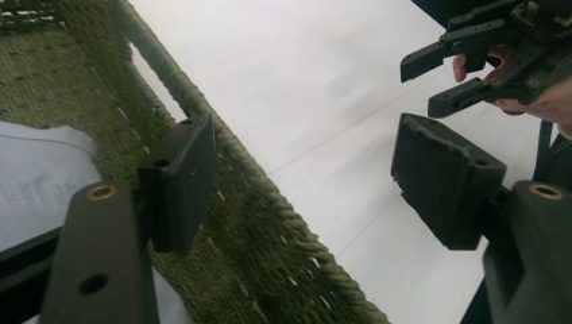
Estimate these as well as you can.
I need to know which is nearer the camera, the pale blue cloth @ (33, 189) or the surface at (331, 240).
The pale blue cloth @ (33, 189).
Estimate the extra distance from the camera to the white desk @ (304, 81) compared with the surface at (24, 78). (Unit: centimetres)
11.9 cm.
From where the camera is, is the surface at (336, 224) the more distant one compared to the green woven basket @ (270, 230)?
Yes.
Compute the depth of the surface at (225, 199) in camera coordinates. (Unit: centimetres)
15.8 cm.
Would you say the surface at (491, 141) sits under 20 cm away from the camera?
No.
